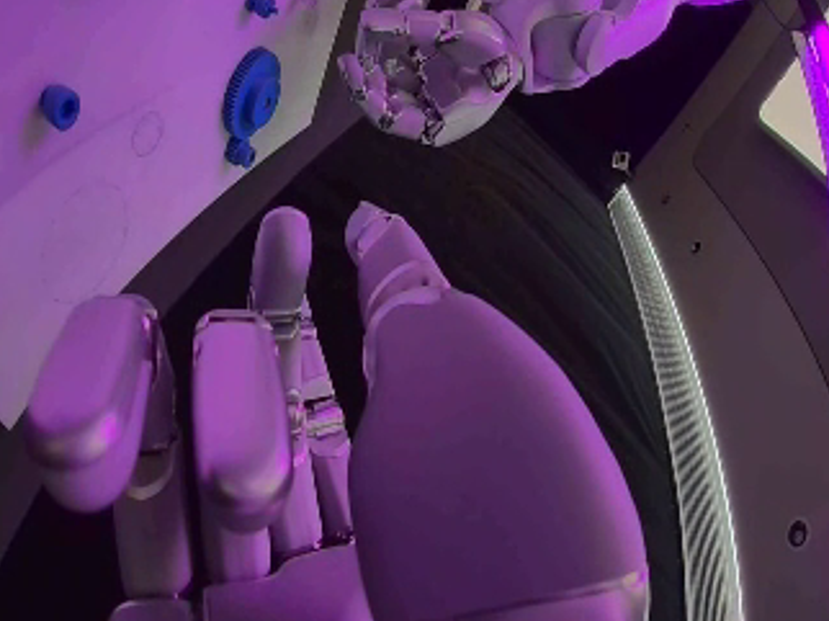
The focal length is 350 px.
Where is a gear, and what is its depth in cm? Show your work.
Position in the image: (253, 91)
Edges: (237, 140), (267, 50)
Size in pixels = √((267 − 237)² + (140 − 50)²) = 95 px
Actual size ≈ 6.1 cm
Depth = focal length × actual size / size in pixels = 350 × 6.1 / 95 = 22.5 cm
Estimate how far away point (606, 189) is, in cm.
232.6
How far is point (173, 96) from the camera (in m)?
0.169
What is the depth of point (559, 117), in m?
2.237
